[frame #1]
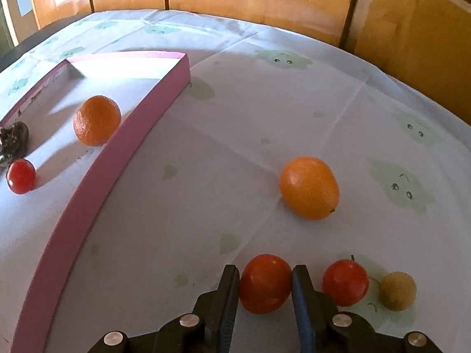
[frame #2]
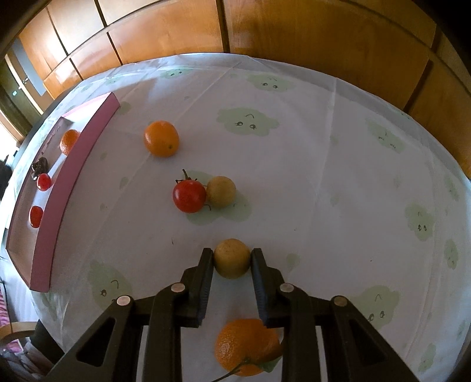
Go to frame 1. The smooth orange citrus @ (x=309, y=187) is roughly 0.034 m across.
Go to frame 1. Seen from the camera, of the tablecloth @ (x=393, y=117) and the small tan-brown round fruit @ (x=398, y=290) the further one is the tablecloth.
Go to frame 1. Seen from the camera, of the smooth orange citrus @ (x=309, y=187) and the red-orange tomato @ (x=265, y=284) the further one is the smooth orange citrus.
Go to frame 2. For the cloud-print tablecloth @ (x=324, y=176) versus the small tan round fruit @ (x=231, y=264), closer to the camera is the small tan round fruit.
